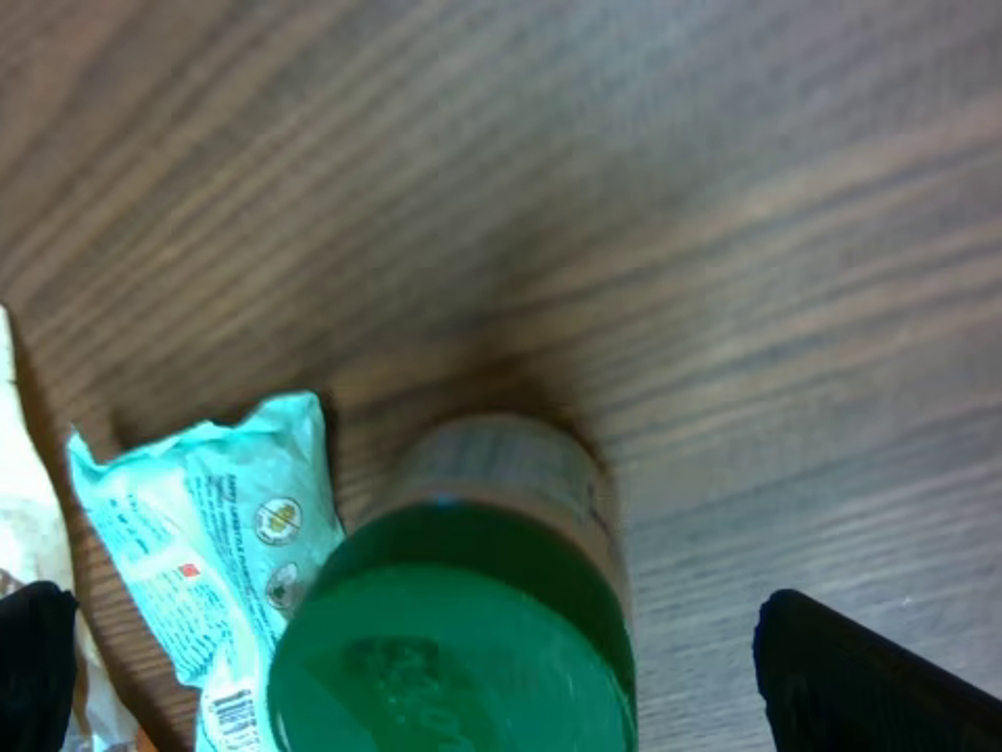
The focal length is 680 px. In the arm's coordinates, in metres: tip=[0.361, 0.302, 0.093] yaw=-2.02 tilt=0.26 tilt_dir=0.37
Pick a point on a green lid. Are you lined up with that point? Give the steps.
Green lid: at (431, 661)
Spot straight below the gripper: (457, 543)
Gap right in the image ≈ -0.002 m
Gap up in the image ≈ -0.018 m
Image right, in the arm's axes = (cos(yaw), sin(yaw)) = (cos(-2.02), sin(-2.02)) = (-0.434, -0.901)
Image up, in the arm's axes = (-sin(yaw), cos(yaw)) = (0.901, -0.434)
Move = gap right × image right + gap up × image up = -0.002 × (-0.434, -0.901) + (-0.018) × (0.901, -0.434) = (-0.015, 0.010) m
New position = tip + move = (0.361, 0.302) + (-0.015, 0.010) = (0.346, 0.312) m
Length of the move = √((-0.015)² + 0.010²) = 0.018 m
Lined up (within 0.02 m)? 0.018 < 0.02, so yes
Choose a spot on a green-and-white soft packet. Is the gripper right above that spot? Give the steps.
Green-and-white soft packet: at (209, 504)
Spot straight below the gripper: (457, 543)
Gap right in the image ≈ -0.071 m
Gap up in the image ≈ -0.020 m (measured in the arm's xy plane; from this camera angle, the point appears above the landing spot)
Image right, in the arm's axes = (cos(yaw), sin(yaw)) = (cos(-2.02), sin(-2.02)) = (-0.434, -0.901)
Image up, in the arm's axes = (-sin(yaw), cos(yaw)) = (0.901, -0.434)
Move = gap right × image right + gap up × image up = -0.071 × (-0.434, -0.901) + (-0.020) × (0.901, -0.434) = (0.013, 0.073) m
New position = tip + move = (0.361, 0.302) + (0.013, 0.073) = (0.374, 0.375) m
Length of the move = √(0.013² + 0.073²) = 0.074 m
Lined up (within 0.02 m)? 0.074 ≥ 0.02, so no
